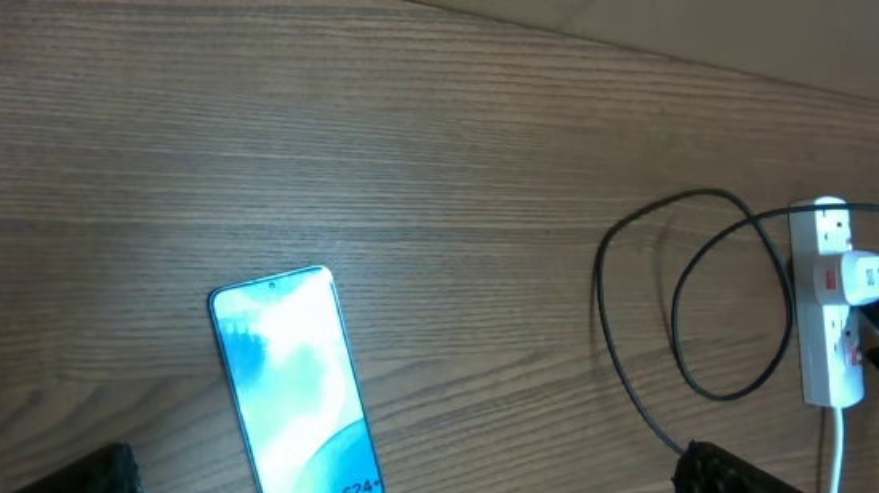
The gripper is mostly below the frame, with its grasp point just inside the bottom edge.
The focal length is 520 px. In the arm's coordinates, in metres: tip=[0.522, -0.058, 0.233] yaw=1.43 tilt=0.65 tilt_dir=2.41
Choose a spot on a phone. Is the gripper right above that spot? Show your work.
Phone: pixel (279, 322)
Going straight down, the gripper lands at: (236, 370)
Offset right in the image ≈ 0.024 m
Offset up in the image ≈ 0.028 m
Image right, in the arm's axes = (cos(yaw), sin(yaw)) = (cos(1.43), sin(1.43)) = (0.140, 0.990)
Image up, in the arm's axes = (-sin(yaw), cos(yaw)) = (-0.990, 0.140)
Move = offset right * image right + offset up * image up = 0.024 * (0.140, 0.990) + 0.028 * (-0.990, 0.140) = (-0.024, 0.028) m
Goal = tip + move = (0.522, -0.058) + (-0.024, 0.028) = (0.498, -0.030) m
Distance to move = sqrt((-0.024)^2 + 0.028^2) = 0.037 m
Lined up (within 0.02 m)? 0.037 >= 0.02, so no
